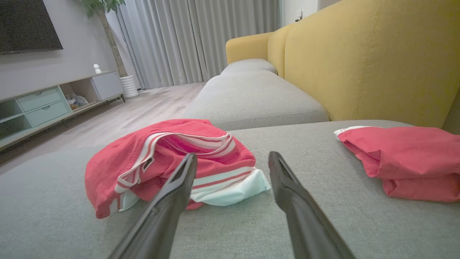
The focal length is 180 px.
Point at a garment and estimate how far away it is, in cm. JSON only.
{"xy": [130, 169], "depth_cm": 18.9}
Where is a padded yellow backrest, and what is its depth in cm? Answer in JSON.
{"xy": [372, 51], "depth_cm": 44.4}
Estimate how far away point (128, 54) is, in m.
3.391
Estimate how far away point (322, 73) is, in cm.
68.8
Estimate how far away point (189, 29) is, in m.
3.146
